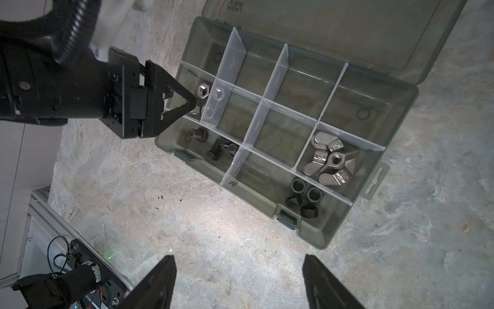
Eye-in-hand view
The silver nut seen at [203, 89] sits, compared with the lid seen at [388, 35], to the left in the photo.
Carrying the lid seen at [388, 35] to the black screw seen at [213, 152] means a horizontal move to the left in the frame.
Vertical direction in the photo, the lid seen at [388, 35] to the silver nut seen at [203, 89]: down.
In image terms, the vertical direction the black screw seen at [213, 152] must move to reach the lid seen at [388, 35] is up.
